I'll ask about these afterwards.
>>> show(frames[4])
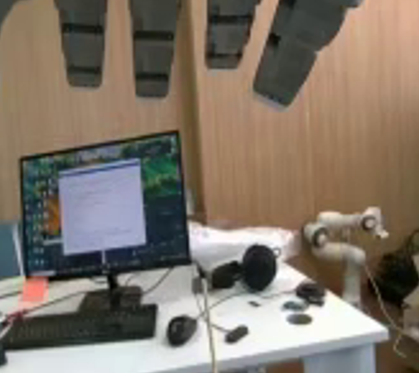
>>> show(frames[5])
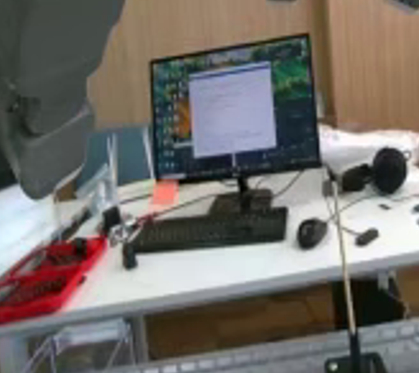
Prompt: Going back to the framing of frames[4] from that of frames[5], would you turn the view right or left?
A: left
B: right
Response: B

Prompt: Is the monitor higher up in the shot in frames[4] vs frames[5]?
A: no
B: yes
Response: A

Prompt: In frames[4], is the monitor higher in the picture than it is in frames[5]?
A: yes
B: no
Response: B

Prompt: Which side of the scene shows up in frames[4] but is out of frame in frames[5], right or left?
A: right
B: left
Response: A

